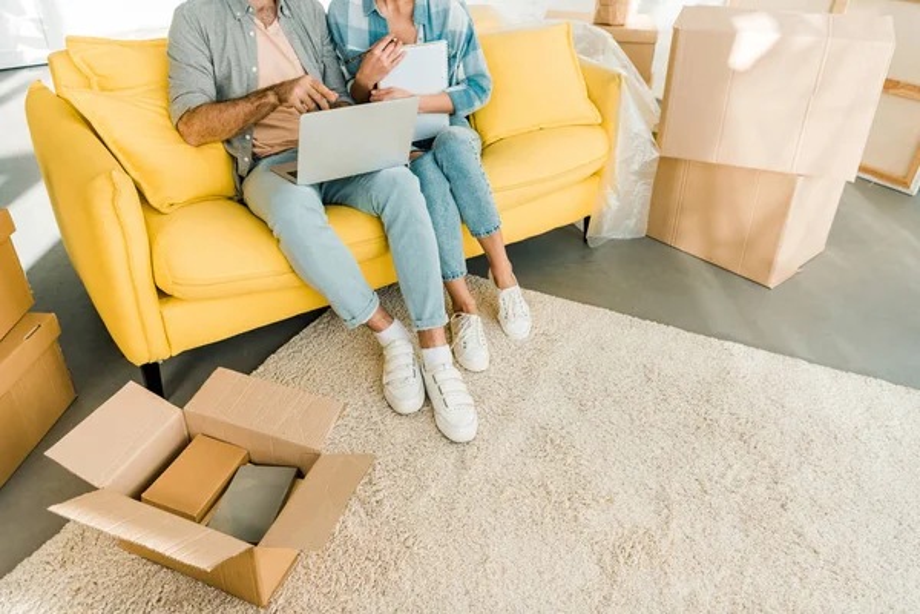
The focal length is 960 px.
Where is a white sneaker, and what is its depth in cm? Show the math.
Pixel: (451, 402)
Opposite edges: (436, 366), (466, 441)
Span in pixels = sqrt((466 - 436)**2 + (441 - 366)**2) = 81 px
Actual span ~ 19.6 cm
Depth = focal length * actual span / span in pixels = 960 * 19.6 / 81 = 232.3 cm
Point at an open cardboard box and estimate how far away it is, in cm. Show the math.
Pixel: (224, 418)
Opposite edges: (49, 455), (359, 482)
Span in pixels = sqrt((359 - 49)**2 + (482 - 455)**2) = 311 px
Actual span ~ 62.2 cm
Depth = focal length * actual span / span in pixels = 960 * 62.2 / 311 = 192.0 cm
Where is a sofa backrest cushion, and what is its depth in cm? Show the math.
Pixel: (144, 122)
Opposite edges: (80, 37), (203, 200)
Span in pixels = sqrt((203 - 80)**2 + (200 - 37)**2) = 204 px
Actual span ~ 51.3 cm
Depth = focal length * actual span / span in pixels = 960 * 51.3 / 204 = 241.4 cm
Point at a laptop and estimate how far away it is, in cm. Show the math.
Pixel: (351, 141)
Opposite edges: (272, 169), (417, 112)
Span in pixels = sqrt((417 - 272)**2 + (169 - 112)**2) = 156 px
Actual span ~ 37.4 cm
Depth = focal length * actual span / span in pixels = 960 * 37.4 / 156 = 230.2 cm
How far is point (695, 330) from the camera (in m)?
2.748
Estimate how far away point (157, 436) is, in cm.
198.9
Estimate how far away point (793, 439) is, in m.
2.324
